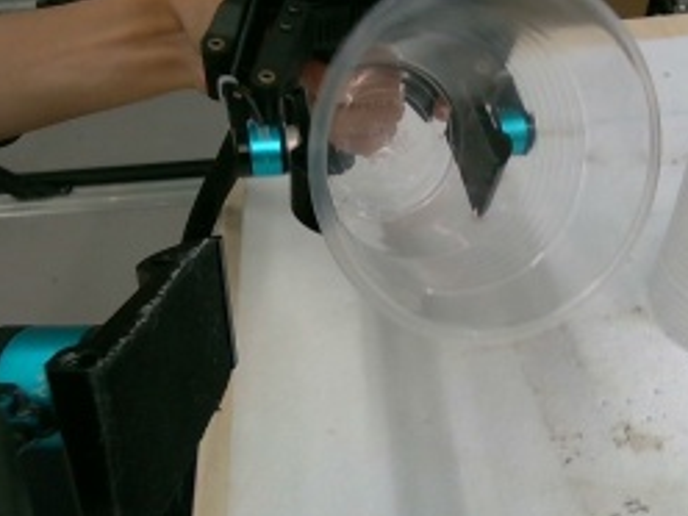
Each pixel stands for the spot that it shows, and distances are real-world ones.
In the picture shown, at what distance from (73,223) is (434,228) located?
1.610m

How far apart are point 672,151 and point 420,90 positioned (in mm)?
292

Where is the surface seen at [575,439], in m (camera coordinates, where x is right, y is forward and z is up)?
(0.101, 0.256, -0.079)

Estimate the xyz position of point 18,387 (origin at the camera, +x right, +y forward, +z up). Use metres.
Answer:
(-0.037, 0.074, -0.015)

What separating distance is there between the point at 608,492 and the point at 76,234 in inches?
61.53

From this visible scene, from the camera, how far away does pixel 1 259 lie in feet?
5.073

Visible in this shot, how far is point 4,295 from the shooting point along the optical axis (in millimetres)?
1456

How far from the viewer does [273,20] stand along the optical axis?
22.0cm

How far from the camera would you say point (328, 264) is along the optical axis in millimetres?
354

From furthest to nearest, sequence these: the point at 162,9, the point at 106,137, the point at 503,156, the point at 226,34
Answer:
the point at 106,137 → the point at 162,9 → the point at 226,34 → the point at 503,156

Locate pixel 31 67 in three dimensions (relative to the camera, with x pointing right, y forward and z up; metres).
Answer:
(-0.161, 0.326, 0.099)

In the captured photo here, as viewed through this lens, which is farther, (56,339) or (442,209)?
(442,209)

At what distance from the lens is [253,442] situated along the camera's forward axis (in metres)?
0.276

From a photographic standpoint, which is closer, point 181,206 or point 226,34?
point 226,34

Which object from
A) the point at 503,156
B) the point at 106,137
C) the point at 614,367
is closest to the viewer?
the point at 503,156

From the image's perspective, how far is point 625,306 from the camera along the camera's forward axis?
305 mm

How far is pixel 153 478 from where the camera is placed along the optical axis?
0.075 m

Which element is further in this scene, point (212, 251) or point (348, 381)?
point (348, 381)

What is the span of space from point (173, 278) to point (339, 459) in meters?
0.203

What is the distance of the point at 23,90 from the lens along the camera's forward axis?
13.04 inches

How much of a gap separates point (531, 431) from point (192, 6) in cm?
26.2

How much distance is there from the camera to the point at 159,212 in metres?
1.616

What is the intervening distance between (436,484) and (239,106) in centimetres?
16.9
